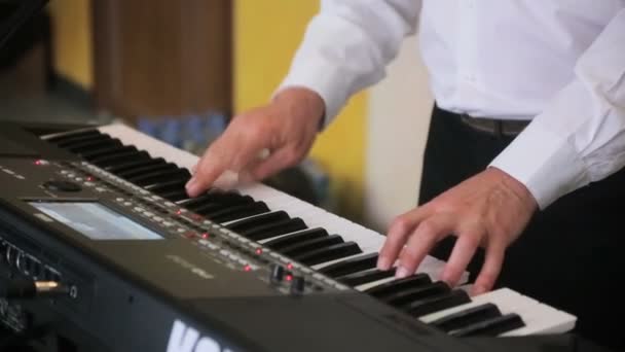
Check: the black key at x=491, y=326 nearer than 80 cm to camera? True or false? False
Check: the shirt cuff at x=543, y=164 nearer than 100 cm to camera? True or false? False
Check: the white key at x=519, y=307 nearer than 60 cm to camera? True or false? False
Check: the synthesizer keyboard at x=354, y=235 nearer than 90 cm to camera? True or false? False
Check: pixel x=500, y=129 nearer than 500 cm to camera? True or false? True
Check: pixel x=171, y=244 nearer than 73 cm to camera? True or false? False
